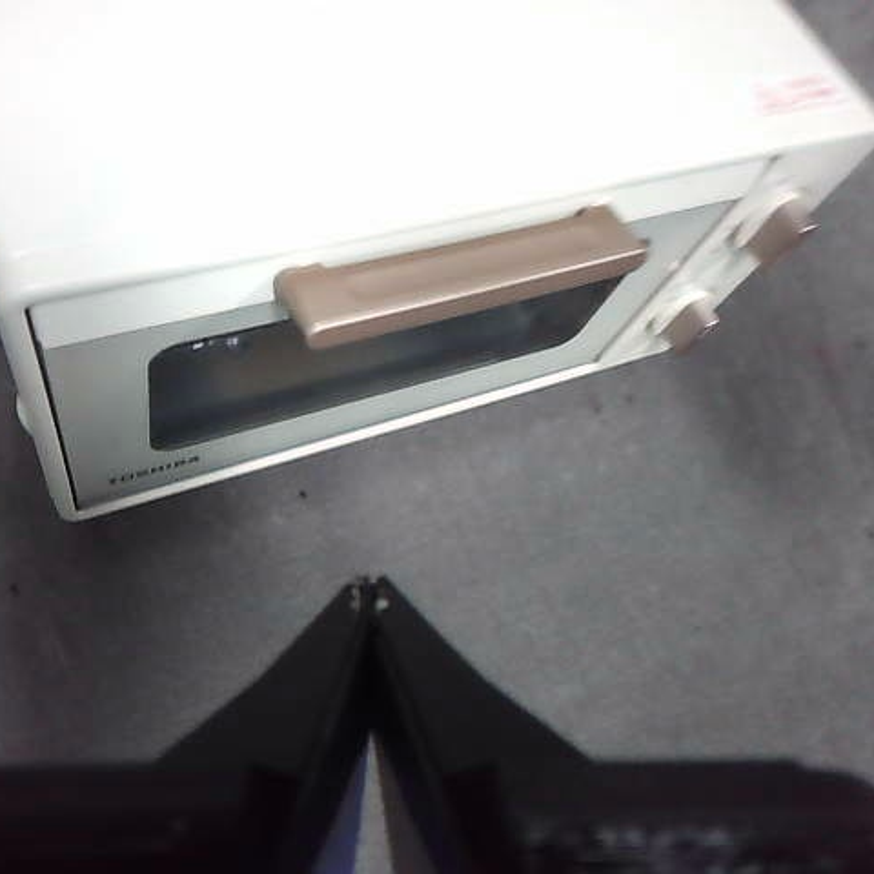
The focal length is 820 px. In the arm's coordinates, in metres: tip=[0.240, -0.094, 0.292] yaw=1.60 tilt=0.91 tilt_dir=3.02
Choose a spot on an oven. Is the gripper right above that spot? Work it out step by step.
Oven: pixel (374, 217)
Spot straight below the gripper: (247, 834)
Offset right in the picture: about 0.014 m
Offset up in the picture: about 0.158 m
Picture right, in the arm's axes = (cos(yaw), sin(yaw)) = (cos(1.60), sin(1.60)) = (-0.029, 1.000)
Picture up, in the arm's axes = (-sin(yaw), cos(yaw)) = (-1.000, -0.029)
Move = offset right * picture right + offset up * picture up = 0.014 * (-0.029, 1.000) + 0.158 * (-1.000, -0.029) = (-0.158, 0.009) m
New position = tip + move = (0.240, -0.094) + (-0.158, 0.009) = (0.082, -0.085) m
Length of the move = sqrt((-0.158)^2 + 0.009^2) = 0.158 m
Lined up (within 0.02 m)? 0.158 >= 0.02, so no
